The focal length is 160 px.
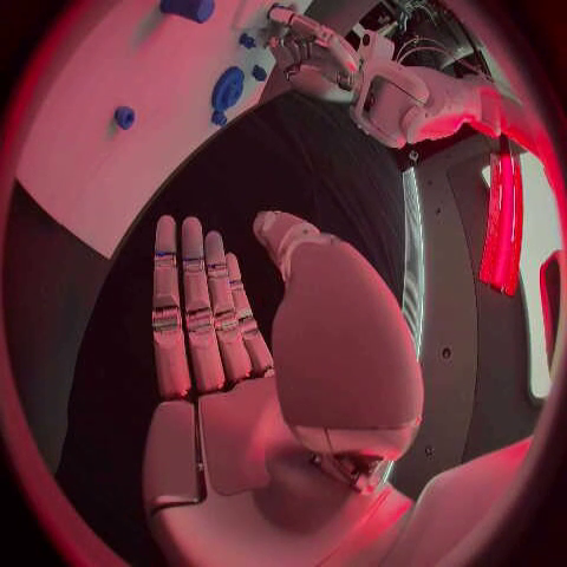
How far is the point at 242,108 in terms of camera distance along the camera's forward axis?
0.812 ft

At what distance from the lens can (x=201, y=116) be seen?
0.17m

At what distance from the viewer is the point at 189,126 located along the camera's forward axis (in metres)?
0.16

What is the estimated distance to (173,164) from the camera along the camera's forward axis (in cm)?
18.3

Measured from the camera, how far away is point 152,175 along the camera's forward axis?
153mm

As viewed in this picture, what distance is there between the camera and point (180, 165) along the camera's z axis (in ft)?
0.67

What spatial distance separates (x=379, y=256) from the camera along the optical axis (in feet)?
3.50

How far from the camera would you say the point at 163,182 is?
0.19 m

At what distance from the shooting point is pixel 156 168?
152 millimetres
